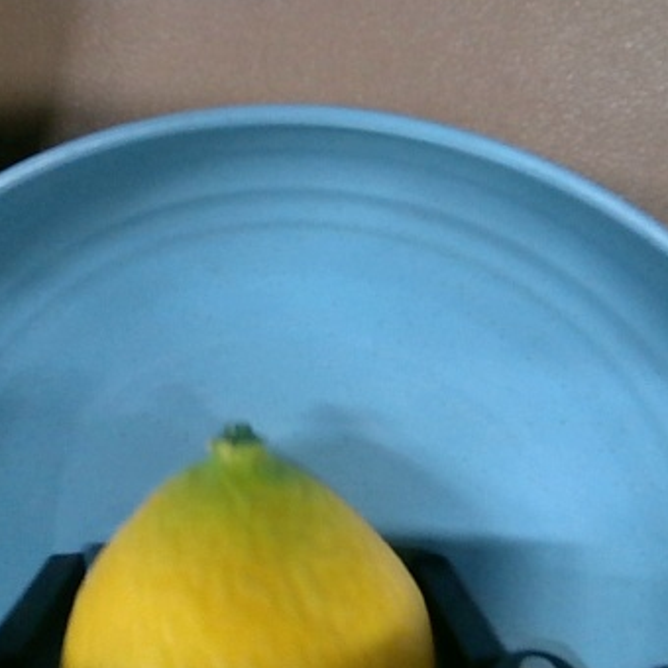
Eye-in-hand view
Question: how far up or down should you move the gripper, in its own frame, to line up on the plate @ (x=505, y=364)? Tell me briefly.
Answer: 0.051 meters up.

Question: How far do I need to slide sideways to line up with the plate @ (x=505, y=364)? Tell me briefly.
Answer: Close to 0.047 meters right.

